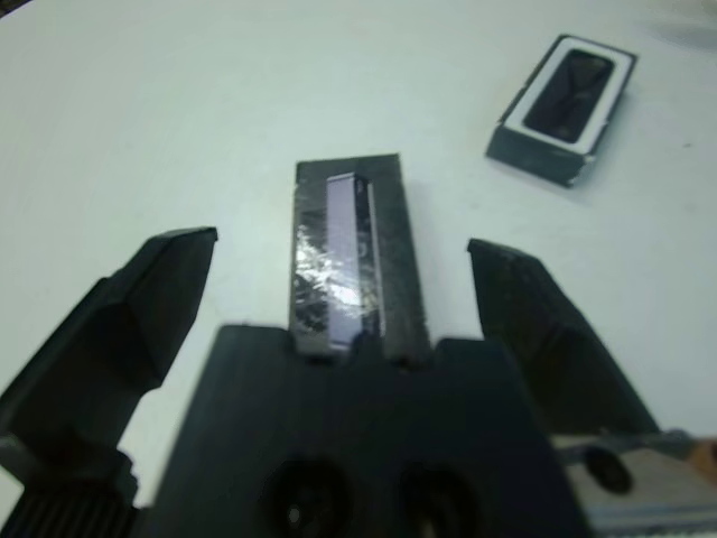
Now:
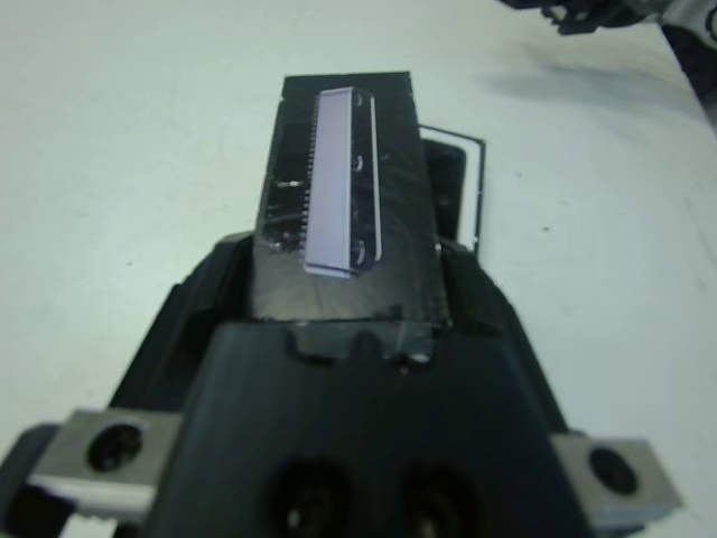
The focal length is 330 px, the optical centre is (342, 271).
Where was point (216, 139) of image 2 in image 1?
[390, 49]
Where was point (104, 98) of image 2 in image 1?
[311, 17]
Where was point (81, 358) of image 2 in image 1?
[280, 172]
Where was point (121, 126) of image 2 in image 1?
[321, 36]
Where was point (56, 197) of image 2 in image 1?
[274, 80]
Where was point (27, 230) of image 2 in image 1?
[254, 97]
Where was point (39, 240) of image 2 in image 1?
[261, 104]
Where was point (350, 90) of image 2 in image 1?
moved
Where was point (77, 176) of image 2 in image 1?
[288, 68]
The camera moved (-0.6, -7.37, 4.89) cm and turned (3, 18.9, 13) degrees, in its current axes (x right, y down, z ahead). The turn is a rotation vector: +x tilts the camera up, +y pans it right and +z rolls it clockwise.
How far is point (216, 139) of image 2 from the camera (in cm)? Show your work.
In image 1: (390, 49)
Lens distortion: small
Corrected for the turn = (390, 49) rotated by (-3, -18.9, -13) degrees = (232, 74)
Shift in y = 74 - 139 = -65 px
Pixels from centre = 74 - 271 = -197 px
Depth = (focal length × move down - pixels from centre × move ahead) / shift = (330 × (-7.37) - (-197) × 4.89) / (-65) = (-2432.1 - (-963.33)) / (-65) = -1468.77 / (-65) = 22.6 cm
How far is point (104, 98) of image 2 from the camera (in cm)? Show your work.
In image 1: (311, 17)
Lens distortion: small
Corrected for the turn = (311, 17) rotated by (-3, -18.9, -13) degrees = (136, 42)
Shift in y = 42 - 98 = -56 px
Pixels from centre = 42 - 271 = -229 px
Depth = (focal length × move down - pixels from centre × move ahead) / shift = (330 × (-7.37) - (-229) × 4.89) / (-56) = (-2432.1 - (-1119.81)) / (-56) = -1312.29 / (-56) = 23.4 cm
